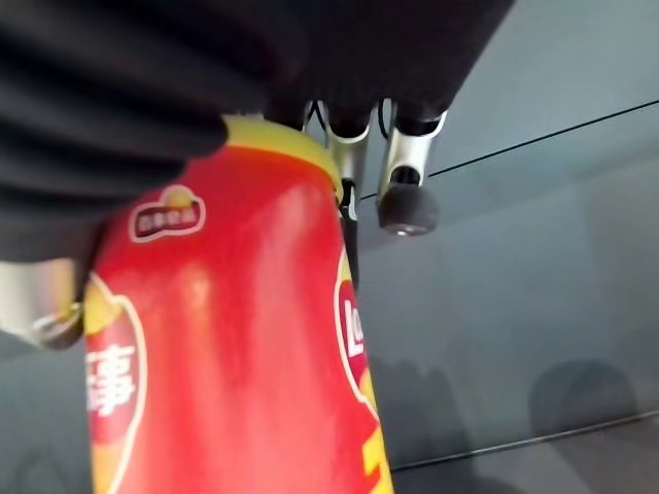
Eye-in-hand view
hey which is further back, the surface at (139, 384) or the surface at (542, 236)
the surface at (542, 236)
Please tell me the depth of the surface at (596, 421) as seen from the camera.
281 millimetres
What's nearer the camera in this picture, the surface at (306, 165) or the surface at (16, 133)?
the surface at (16, 133)
